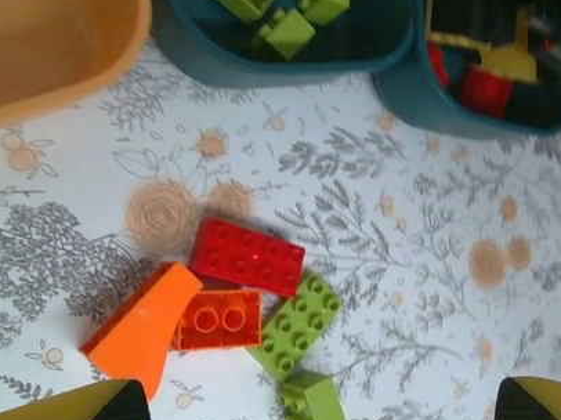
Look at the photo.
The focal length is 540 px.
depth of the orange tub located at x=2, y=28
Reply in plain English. Close to 285 millimeters.
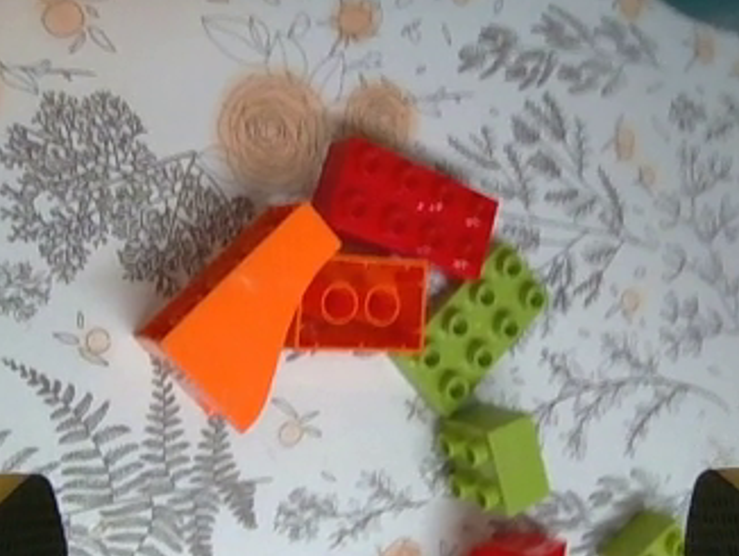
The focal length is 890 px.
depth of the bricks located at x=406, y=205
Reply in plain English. Close to 305 millimeters.
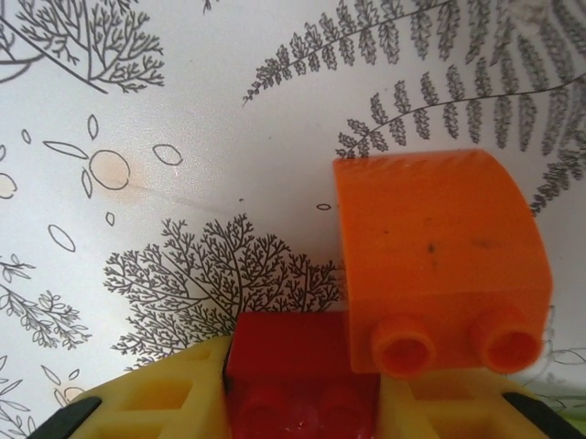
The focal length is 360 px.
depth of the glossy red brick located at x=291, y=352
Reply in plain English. Close to 78 millimeters.
